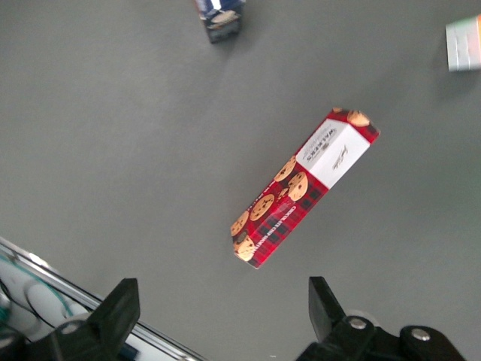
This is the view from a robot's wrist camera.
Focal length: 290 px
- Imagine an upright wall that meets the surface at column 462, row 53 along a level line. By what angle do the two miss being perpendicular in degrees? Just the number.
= 75
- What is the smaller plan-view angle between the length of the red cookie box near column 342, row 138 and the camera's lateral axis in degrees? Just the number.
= 50
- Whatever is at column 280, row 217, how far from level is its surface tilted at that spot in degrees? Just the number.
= 3
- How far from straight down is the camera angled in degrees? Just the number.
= 15
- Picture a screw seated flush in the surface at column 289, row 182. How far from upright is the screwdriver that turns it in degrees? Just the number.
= 87
